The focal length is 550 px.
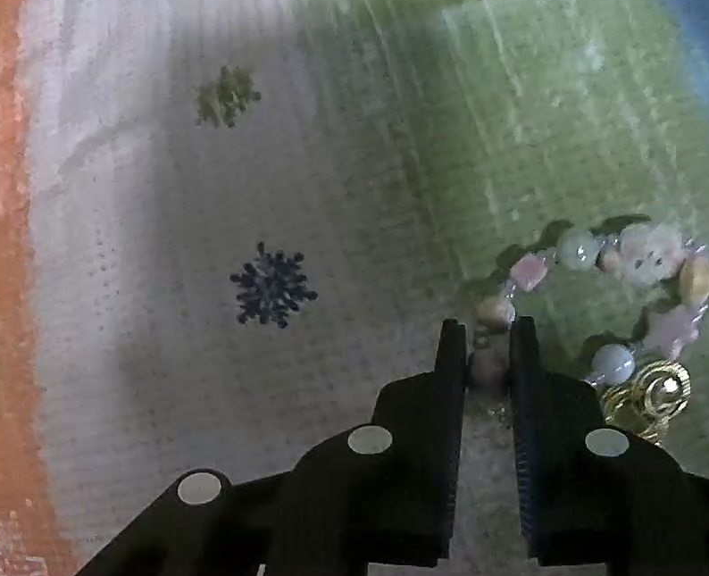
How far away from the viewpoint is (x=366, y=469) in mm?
80

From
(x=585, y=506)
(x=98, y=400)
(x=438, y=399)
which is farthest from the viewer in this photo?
(x=98, y=400)

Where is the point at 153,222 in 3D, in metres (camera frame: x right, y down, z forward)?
(-0.061, -0.017, 0.156)

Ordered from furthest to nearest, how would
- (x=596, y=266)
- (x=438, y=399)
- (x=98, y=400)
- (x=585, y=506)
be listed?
(x=98, y=400) → (x=596, y=266) → (x=438, y=399) → (x=585, y=506)

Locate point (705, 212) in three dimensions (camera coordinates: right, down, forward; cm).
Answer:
(9.3, -1.8, 12.4)

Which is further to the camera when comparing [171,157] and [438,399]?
[171,157]

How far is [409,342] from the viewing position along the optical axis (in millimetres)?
137

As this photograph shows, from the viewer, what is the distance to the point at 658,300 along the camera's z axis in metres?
0.125

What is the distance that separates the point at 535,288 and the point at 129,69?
0.148 m

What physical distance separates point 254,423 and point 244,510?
65 millimetres

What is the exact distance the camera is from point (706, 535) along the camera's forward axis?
2.34 inches

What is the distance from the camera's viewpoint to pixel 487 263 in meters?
0.136

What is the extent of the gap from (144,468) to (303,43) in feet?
0.436

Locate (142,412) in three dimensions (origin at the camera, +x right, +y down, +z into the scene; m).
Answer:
(-0.063, 0.037, 0.149)

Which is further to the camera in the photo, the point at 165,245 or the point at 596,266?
the point at 165,245

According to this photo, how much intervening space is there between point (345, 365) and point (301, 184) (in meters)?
0.049

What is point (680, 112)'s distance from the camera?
0.418 feet

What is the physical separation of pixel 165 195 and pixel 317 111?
0.052 meters

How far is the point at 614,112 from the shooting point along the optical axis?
13.2 cm

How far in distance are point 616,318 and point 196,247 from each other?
0.115m

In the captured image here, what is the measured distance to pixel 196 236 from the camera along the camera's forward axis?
0.152 metres

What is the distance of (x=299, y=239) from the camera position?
14.6 centimetres

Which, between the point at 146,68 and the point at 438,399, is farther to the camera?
the point at 146,68
